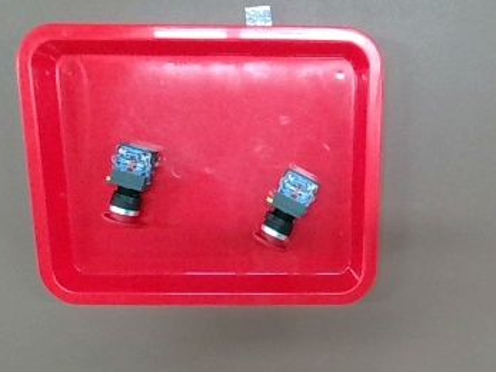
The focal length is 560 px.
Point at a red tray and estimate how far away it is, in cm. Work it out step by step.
Pixel: (239, 103)
Opposite edges: (27, 164), (379, 164)
Span in pixels = 379 - 27 = 352 px
Actual span ≈ 33.1 cm
Distance = focal length · actual span / span in pixels = 560 · 33.1 / 352 = 52.7 cm
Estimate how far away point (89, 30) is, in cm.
49.1
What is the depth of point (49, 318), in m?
0.58
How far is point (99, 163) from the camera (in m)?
0.54
